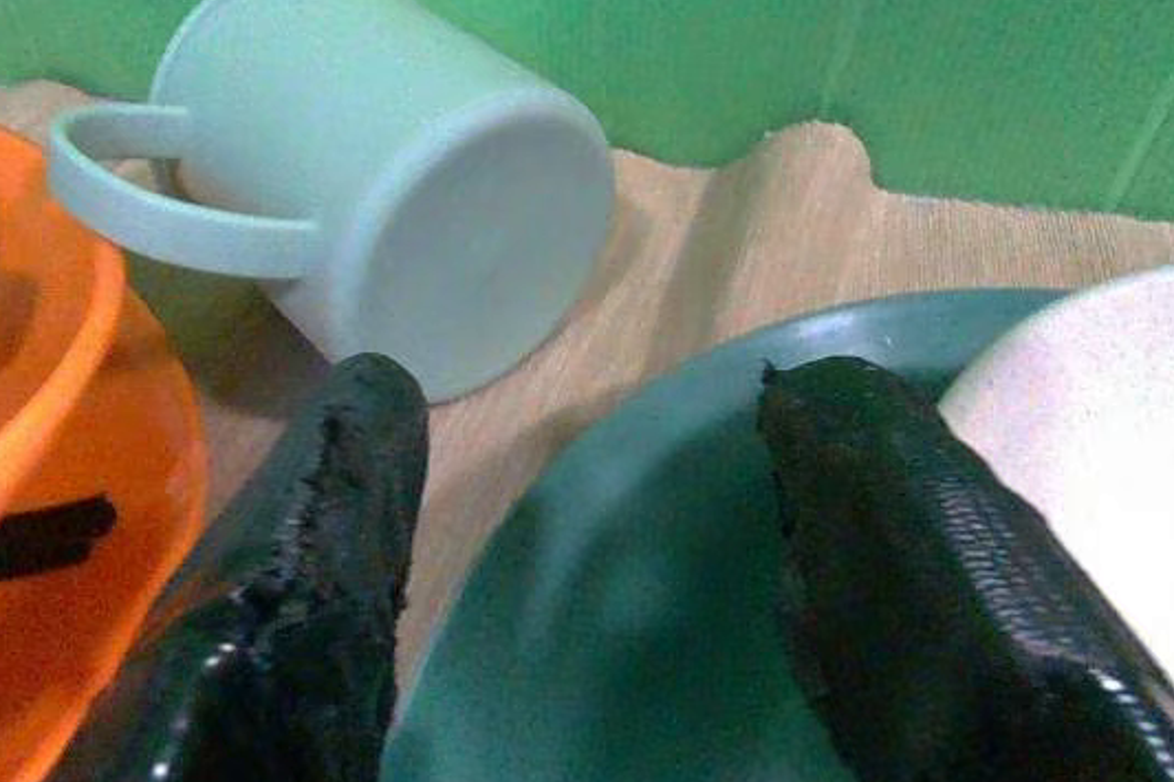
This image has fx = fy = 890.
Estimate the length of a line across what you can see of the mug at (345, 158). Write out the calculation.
Physical span ≈ 10.1 cm
Edge pixels: (162, 60), (581, 285)
Span in the image = √((581 - 162)² + (285 - 60)²) = 476 px
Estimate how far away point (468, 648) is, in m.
0.129
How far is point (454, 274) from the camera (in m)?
0.170
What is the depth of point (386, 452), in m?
0.085
